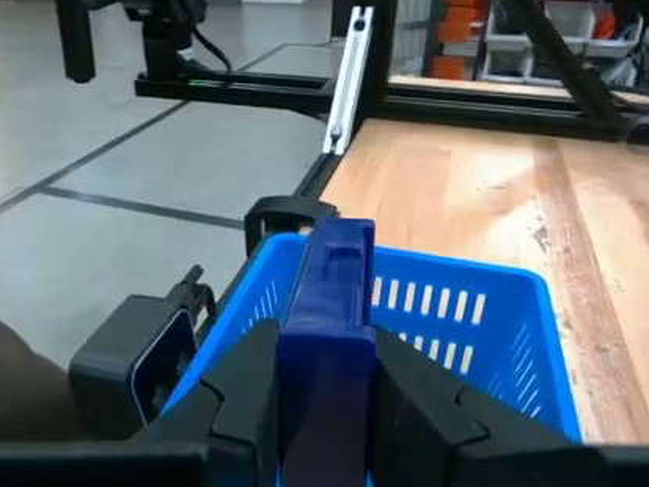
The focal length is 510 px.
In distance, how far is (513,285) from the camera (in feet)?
0.67

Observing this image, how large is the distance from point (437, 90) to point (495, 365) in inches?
16.60

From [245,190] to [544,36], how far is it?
5.640 ft

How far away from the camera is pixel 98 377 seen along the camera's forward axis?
0.16 m

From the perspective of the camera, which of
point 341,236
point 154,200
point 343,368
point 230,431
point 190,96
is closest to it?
point 230,431

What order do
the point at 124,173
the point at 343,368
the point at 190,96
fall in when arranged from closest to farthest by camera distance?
the point at 343,368 < the point at 190,96 < the point at 124,173

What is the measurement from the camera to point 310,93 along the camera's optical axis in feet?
1.81

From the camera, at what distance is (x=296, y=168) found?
233.1 centimetres

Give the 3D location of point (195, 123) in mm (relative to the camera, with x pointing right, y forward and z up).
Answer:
(-735, 2820, 681)

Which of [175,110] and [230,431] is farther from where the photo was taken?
[175,110]

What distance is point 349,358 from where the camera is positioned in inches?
3.31

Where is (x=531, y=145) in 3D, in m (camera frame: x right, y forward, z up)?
(0.188, 0.492, 0.090)

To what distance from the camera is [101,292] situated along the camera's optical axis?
149.0 centimetres

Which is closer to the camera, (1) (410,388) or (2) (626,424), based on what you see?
(1) (410,388)

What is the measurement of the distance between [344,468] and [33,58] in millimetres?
4794

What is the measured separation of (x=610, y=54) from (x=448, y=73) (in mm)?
712

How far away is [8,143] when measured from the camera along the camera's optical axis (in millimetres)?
2465

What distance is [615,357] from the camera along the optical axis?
25.5 cm

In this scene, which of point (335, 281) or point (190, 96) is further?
point (190, 96)

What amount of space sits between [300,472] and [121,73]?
413.8 centimetres

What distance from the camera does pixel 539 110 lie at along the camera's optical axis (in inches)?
20.35

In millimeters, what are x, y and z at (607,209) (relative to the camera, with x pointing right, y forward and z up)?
(199, 386, 24)

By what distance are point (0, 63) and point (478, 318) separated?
4.72 m
